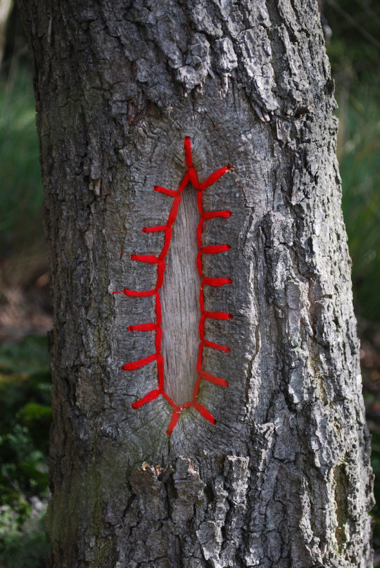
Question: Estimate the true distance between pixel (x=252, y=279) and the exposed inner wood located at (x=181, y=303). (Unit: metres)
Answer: Approx. 0.09m

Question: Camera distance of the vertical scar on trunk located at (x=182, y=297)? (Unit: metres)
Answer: Approx. 0.89m

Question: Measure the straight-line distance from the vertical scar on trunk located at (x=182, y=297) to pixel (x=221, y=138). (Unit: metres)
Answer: Approx. 0.19m

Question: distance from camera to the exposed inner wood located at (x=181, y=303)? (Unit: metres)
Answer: Approx. 0.89m

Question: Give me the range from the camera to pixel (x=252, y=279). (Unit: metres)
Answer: Approx. 0.84m

